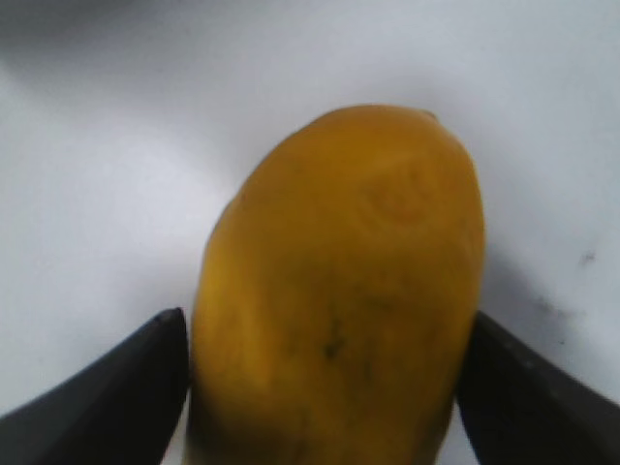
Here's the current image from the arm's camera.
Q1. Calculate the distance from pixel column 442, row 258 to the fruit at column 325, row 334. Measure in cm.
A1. I get 2.8 cm.

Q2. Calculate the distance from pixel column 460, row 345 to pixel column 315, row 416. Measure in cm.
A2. I get 3.5 cm.

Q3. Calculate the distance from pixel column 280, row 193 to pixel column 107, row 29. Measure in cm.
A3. I get 7.9 cm.

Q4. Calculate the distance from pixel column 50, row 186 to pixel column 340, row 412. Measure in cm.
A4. I get 10.1 cm.

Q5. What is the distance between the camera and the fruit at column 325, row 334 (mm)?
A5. Roughly 81 mm from the viewpoint.

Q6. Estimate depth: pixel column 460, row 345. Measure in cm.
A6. I'd say 9.8 cm.

